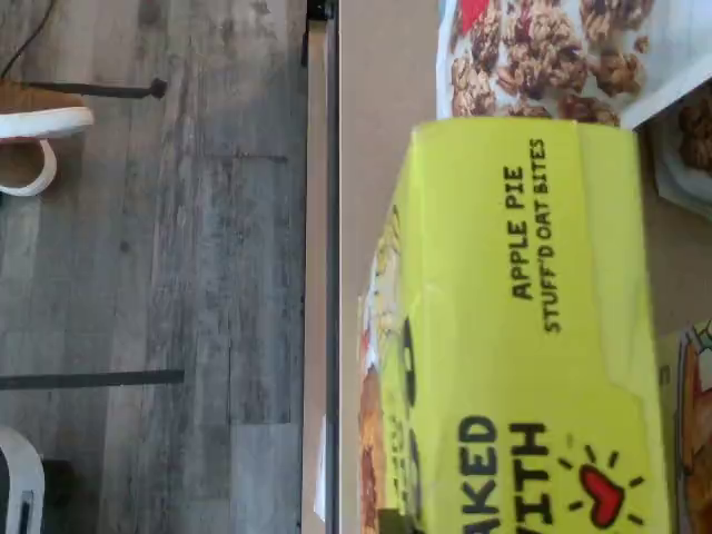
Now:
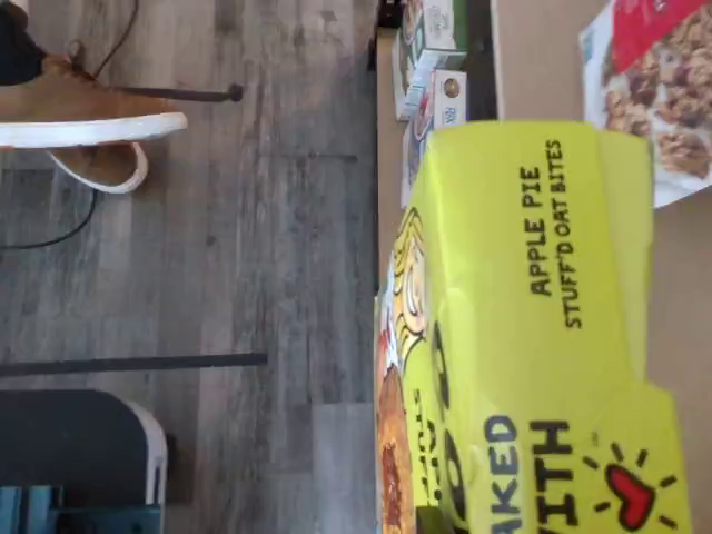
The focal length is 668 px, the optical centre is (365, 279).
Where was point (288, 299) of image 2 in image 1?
[209, 310]
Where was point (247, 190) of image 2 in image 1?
[167, 193]
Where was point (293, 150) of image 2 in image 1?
[219, 150]
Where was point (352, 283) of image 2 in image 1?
[279, 293]
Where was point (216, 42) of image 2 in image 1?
[139, 35]
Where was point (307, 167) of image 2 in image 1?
[234, 168]
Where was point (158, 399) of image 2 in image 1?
[61, 421]
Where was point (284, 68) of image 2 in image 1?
[211, 63]
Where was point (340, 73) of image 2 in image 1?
[272, 70]
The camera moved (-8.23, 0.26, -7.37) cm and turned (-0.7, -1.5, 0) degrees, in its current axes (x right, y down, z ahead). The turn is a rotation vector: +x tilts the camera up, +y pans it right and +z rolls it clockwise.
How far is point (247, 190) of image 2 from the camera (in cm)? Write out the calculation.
Match in image 1: (167, 193)
Lens distortion: small
Corrected for the turn = (167, 193) rotated by (0.7, 1.5, 0) degrees = (186, 185)
Disparity in x = 186 - 247 = -61 px
Pixels from centre = 186 - 365 = -179 px
Depth = (focal length * move right - pixels from centre * move ahead) / disparity = (668 * (-8.23) - (-179) * (-7.37)) / (-61) = (-5497.64 - 1319.23) / (-61) = -6816.87 / (-61) = 111.8 cm
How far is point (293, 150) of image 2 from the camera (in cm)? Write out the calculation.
Match in image 1: (219, 150)
Lens distortion: small
Corrected for the turn = (219, 150) rotated by (0.7, 1.5, 0) degrees = (237, 142)
Disparity in x = 237 - 293 = -56 px
Pixels from centre = 237 - 365 = -128 px
Depth = (focal length * move right - pixels from centre * move ahead) / disparity = (668 * (-8.23) - (-128) * (-7.37)) / (-56) = (-5497.64 - 943.36) / (-56) = -6441 / (-56) = 115.0 cm
